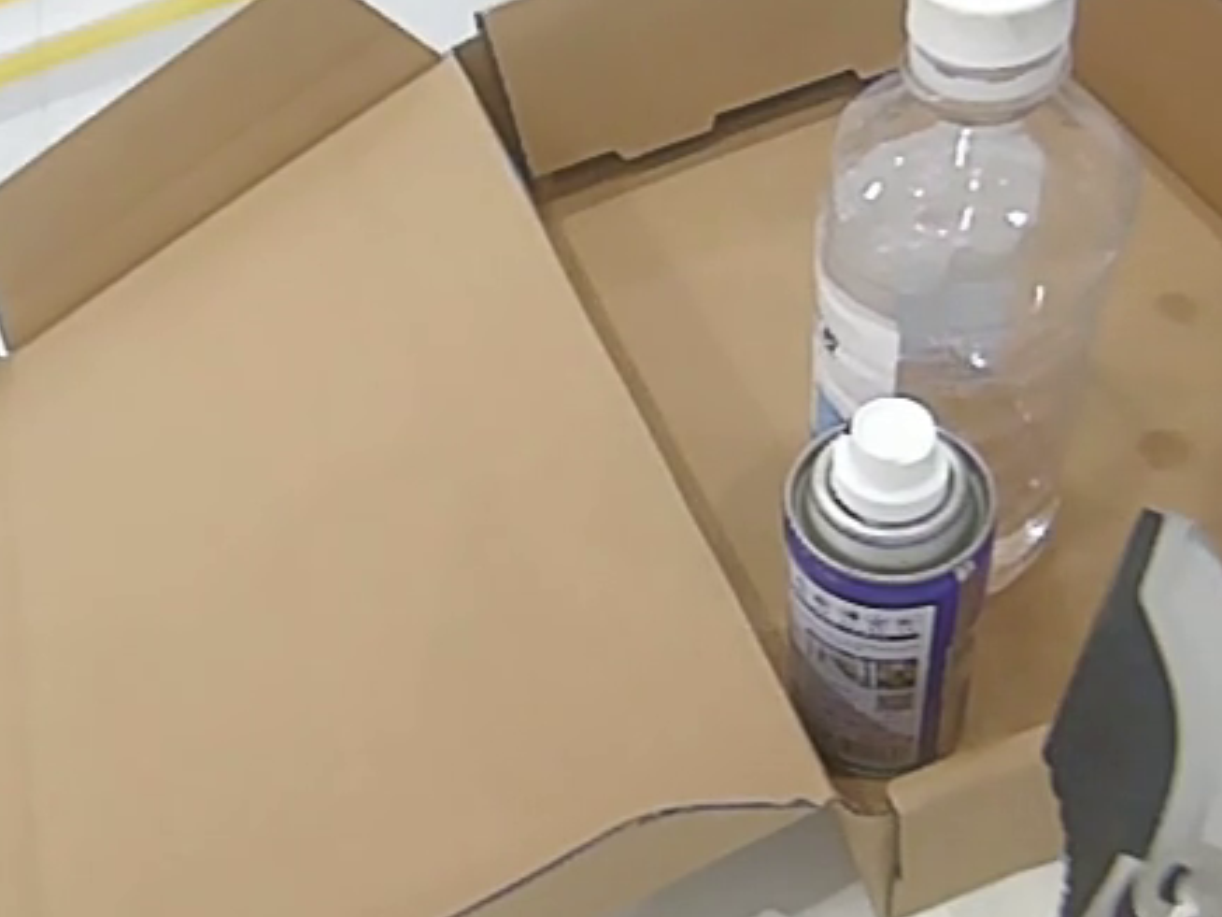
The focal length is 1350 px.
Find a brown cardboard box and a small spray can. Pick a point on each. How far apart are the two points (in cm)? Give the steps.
Brown cardboard box: pixel (318, 621), depth ≈ 37.0 cm
Small spray can: pixel (889, 508), depth ≈ 27.4 cm
Offset across the image ≈ 13.0 cm
Depth offset = 37.0 - 27.4 = 9.6 cm
Total distance = sqrt(offset across the image^2 + depth offset^2) = sqrt(13.0^2 + 9.6^2) = 16.2 cm
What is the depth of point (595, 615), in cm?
32.6
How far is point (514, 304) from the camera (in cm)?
39.3
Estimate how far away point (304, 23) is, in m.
0.471
